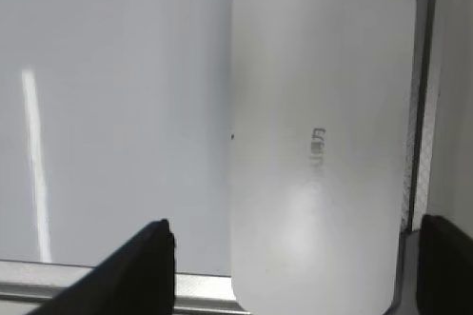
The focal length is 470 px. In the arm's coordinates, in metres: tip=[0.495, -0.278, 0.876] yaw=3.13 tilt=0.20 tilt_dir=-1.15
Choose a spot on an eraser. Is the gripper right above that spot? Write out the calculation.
Eraser: at (320, 132)
Going straight down, the gripper lands at: (303, 185)
Error right in the picture ≈ 0.006 m
Error up in the picture ≈ 0.020 m
Picture right, in the arm's axes = (cos(yaw), sin(yaw)) = (cos(3.13), sin(3.13)) = (-1.000, 0.012)
Picture up, in the arm's axes = (-sin(yaw), cos(yaw)) = (-0.012, -1.000)
Move = error right × picture right + error up × picture up = 0.006 × (-1.000, 0.012) + 0.020 × (-0.012, -1.000) = (-0.006, -0.020) m
Goal = tip + move = (0.495, -0.278) + (-0.006, -0.020) = (0.489, -0.298) m
Length of the move = √((-0.006)² + (-0.020)²) = 0.021 m
Lined up (within 0.02 m)? 0.021 ≥ 0.02, so no
